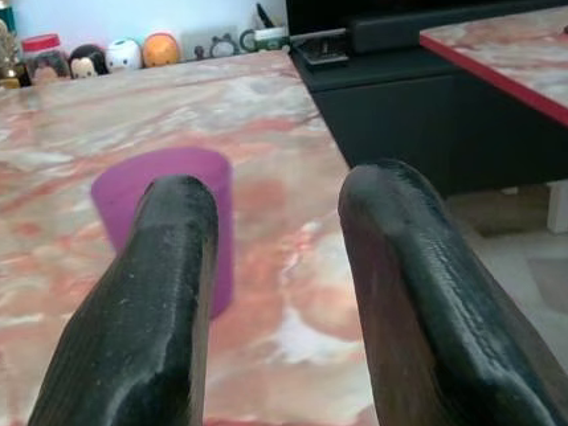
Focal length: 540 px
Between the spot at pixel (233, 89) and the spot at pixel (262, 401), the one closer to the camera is the spot at pixel (262, 401).
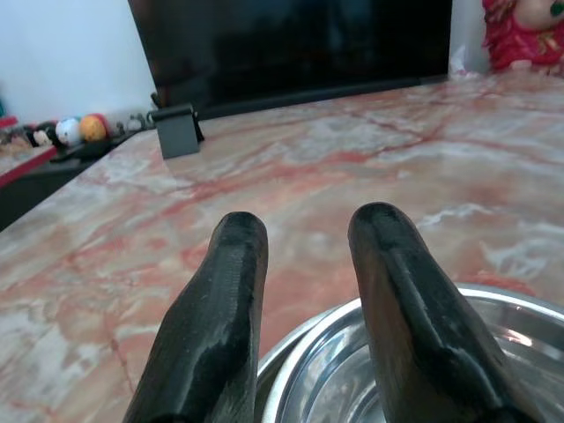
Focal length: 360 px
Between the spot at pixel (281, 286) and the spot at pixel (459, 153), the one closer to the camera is the spot at pixel (281, 286).
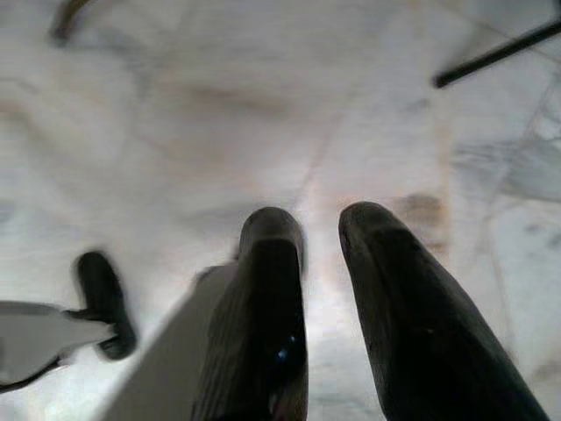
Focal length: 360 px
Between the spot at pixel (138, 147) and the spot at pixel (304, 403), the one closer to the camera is the spot at pixel (304, 403).
